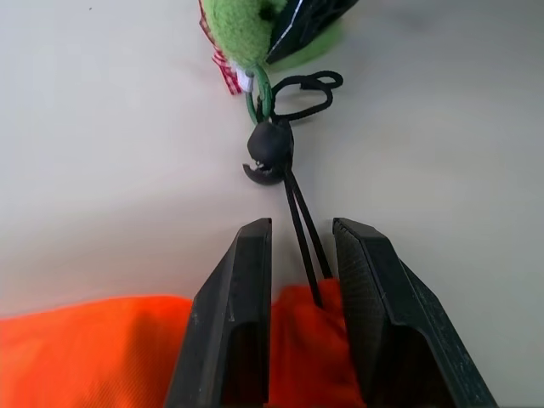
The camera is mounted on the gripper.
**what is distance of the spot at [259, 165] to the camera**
4.6 inches

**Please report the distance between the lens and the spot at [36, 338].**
3.2 inches

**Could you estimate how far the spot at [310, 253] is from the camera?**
4.1 inches

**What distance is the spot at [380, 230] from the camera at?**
4.1 inches

